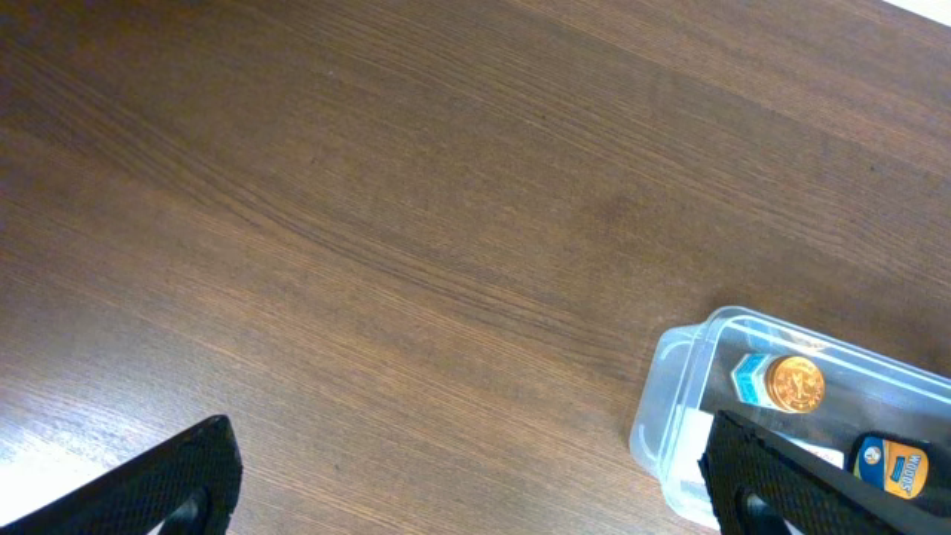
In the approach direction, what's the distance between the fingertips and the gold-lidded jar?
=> around 20 cm
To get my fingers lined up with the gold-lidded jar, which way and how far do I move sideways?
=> right: 23 cm
